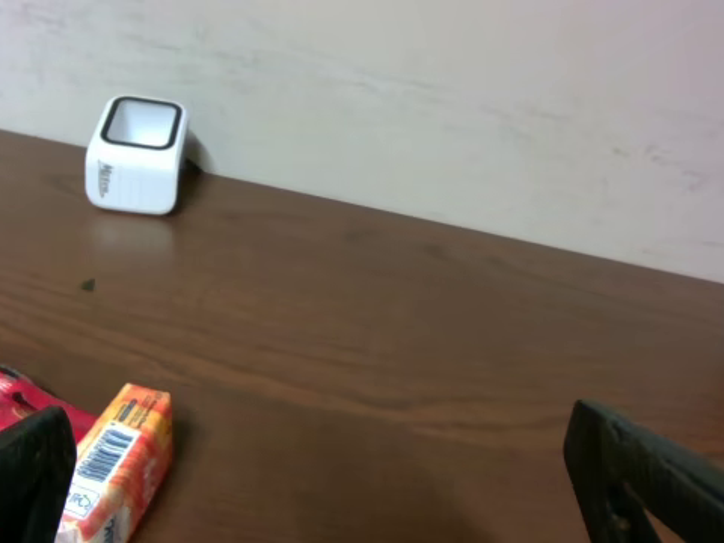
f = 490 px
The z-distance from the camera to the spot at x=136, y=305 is 35.9cm.
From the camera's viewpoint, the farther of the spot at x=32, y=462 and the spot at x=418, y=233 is the spot at x=418, y=233.
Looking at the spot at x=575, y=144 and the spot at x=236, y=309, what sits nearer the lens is the spot at x=236, y=309.
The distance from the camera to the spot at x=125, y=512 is 19.7cm.
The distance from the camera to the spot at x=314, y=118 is 54.9cm.
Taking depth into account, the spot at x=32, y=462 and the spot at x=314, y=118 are 51.6cm apart.
